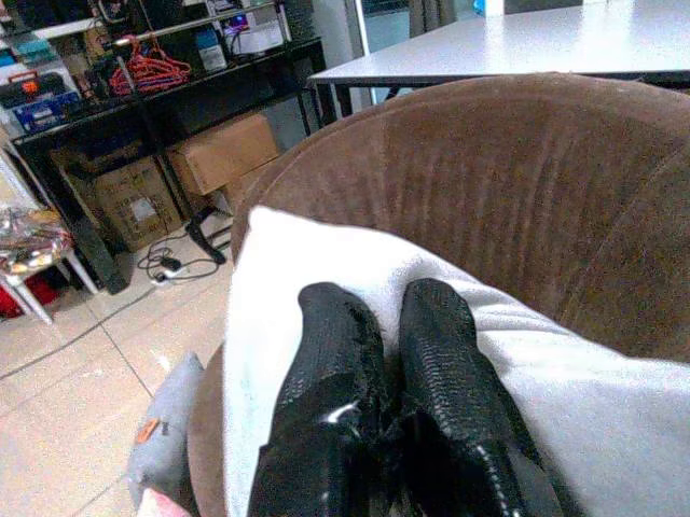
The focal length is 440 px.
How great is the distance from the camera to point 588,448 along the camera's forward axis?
0.242 ft

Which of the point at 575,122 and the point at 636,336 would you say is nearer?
the point at 636,336

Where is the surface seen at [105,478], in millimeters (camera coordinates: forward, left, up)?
(1094, 604, -559)

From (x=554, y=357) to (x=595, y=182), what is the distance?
52.4 centimetres

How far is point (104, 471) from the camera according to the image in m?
1.114

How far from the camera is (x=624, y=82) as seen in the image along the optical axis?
0.578 meters

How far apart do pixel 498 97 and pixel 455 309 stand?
26.18 inches

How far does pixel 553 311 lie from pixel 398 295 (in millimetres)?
565

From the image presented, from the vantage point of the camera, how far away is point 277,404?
0.068 meters

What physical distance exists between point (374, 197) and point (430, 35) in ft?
2.549

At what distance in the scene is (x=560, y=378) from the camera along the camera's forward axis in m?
0.082

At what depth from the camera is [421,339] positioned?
74 millimetres

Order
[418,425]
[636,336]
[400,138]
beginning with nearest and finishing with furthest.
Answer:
1. [418,425]
2. [636,336]
3. [400,138]

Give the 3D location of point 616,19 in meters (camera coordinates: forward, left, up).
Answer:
(0.919, -0.568, 0.497)

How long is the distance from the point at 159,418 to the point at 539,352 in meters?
0.792

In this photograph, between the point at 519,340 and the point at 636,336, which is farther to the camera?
the point at 636,336

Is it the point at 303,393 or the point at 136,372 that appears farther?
the point at 136,372

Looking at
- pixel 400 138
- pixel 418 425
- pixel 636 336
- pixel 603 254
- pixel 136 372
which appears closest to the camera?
pixel 418 425

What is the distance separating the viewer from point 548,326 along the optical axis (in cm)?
11.0

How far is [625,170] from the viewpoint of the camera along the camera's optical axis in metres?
0.505

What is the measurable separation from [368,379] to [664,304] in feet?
1.504

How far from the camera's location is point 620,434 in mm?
73

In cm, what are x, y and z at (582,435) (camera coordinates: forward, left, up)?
(7.5, -4.0, -3.1)
